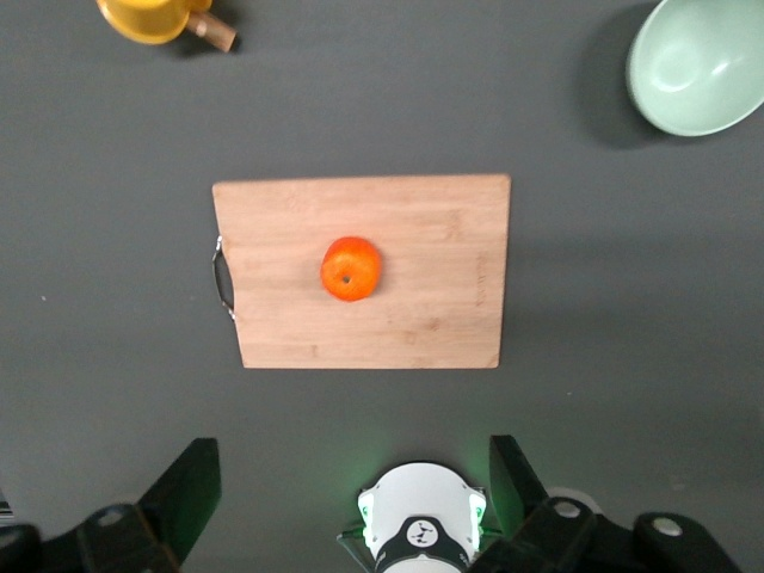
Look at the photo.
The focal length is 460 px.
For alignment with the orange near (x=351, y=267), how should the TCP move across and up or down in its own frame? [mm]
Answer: left 26, then up 58
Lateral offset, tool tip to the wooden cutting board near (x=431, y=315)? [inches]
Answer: right 2.6
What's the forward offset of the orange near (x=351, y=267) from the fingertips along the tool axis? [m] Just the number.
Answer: 0.330
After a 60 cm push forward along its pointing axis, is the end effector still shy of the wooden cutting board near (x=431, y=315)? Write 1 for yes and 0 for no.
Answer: 0
